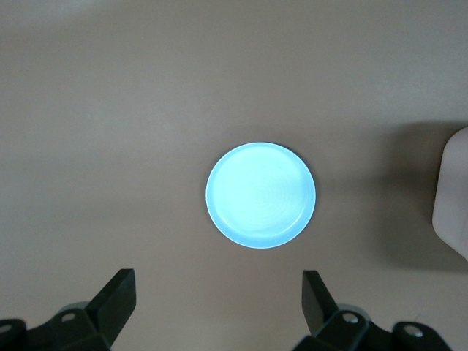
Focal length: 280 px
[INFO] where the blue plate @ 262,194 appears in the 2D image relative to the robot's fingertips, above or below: above
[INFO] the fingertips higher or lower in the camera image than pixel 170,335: higher
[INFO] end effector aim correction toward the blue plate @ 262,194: 55 mm right / 5 mm up
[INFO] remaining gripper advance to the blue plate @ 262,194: 330 mm
